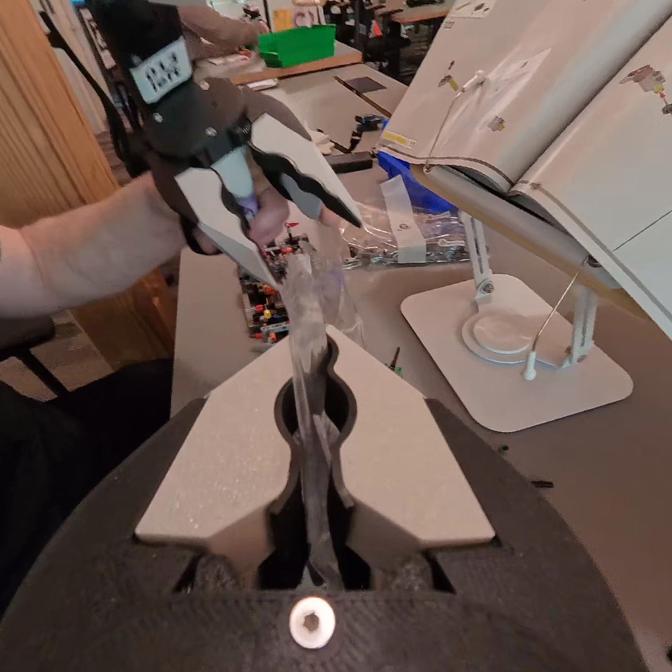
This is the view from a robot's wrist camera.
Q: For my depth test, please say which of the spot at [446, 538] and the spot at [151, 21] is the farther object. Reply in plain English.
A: That would be the spot at [151, 21].
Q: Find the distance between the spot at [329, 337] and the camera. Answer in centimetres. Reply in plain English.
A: Roughly 12.1 centimeters.
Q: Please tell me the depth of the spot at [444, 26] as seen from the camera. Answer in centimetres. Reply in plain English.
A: Close to 43.3 centimeters.
